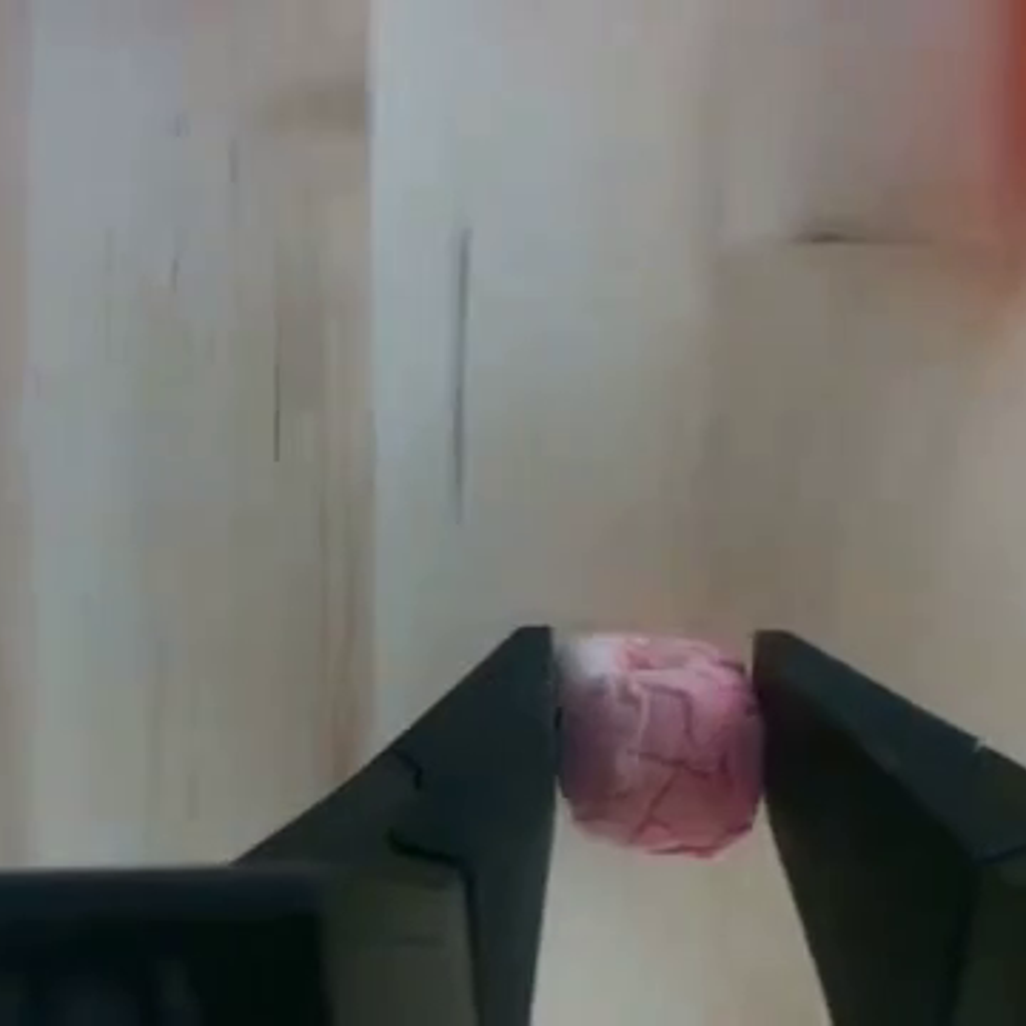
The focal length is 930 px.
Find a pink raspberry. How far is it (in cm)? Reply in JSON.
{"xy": [659, 702], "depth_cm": 9.7}
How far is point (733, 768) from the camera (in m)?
0.097
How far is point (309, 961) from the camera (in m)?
0.034
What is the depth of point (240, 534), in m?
0.140
